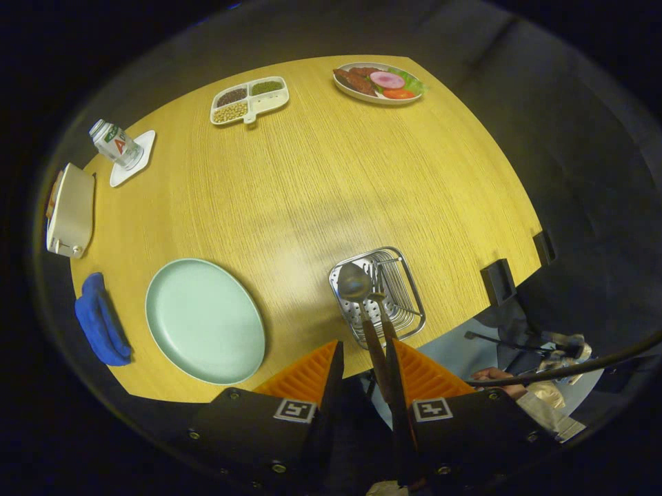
more distant of the pale green plate at pixel 205,320 / the surface at 476,396: the pale green plate at pixel 205,320
camera-nearest of the surface at 476,333 and the surface at 192,244: the surface at 192,244
the surface at 482,218 camera distance: 0.33 metres
the surface at 520,318 depth (from camera): 0.96 metres
depth reading for the surface at 363,229: 0.31 metres
depth of the surface at 254,309: 0.26 metres
